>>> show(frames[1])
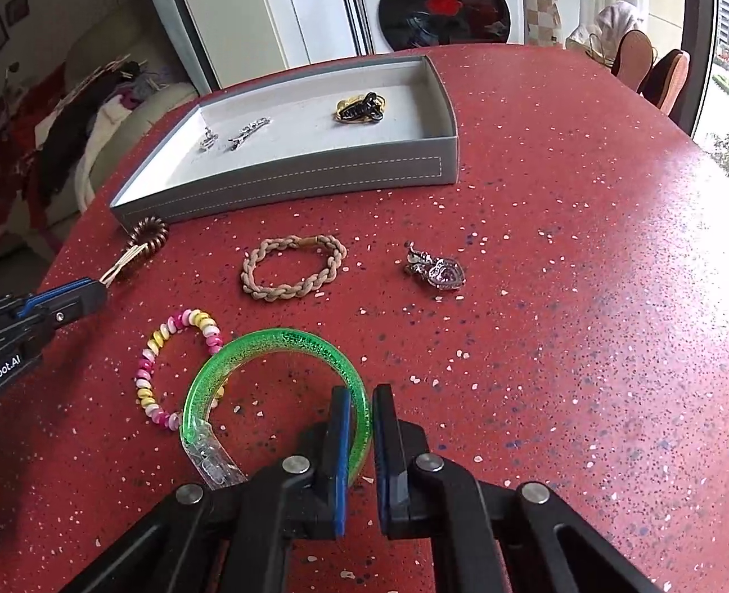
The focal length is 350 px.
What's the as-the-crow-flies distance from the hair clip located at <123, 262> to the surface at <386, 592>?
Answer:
10.2in.
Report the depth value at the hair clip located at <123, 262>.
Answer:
8.3in.
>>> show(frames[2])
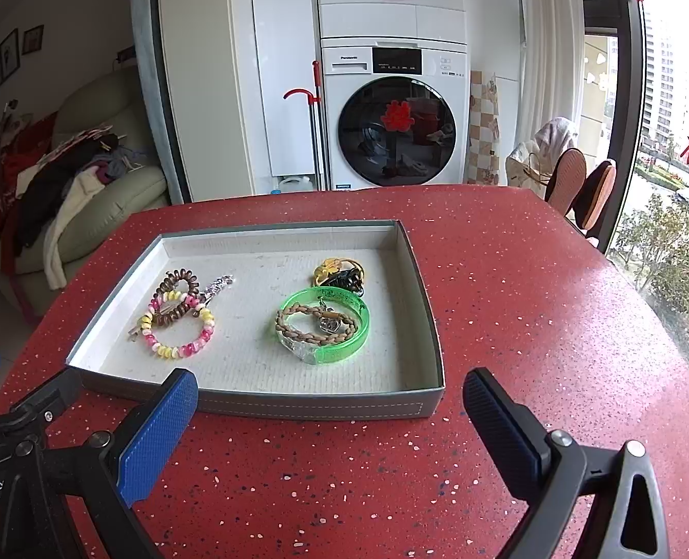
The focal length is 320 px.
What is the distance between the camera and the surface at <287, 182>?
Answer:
54.8in.
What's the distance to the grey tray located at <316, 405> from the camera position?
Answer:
7.0in.
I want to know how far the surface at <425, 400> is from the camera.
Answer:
6.9in.
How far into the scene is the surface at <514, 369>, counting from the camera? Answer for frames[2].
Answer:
8.5in.
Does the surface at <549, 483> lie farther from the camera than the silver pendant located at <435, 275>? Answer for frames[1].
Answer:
No.
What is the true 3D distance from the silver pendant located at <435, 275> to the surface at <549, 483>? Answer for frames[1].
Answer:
4.4in.
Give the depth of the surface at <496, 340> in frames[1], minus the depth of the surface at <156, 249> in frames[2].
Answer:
-7.1in.
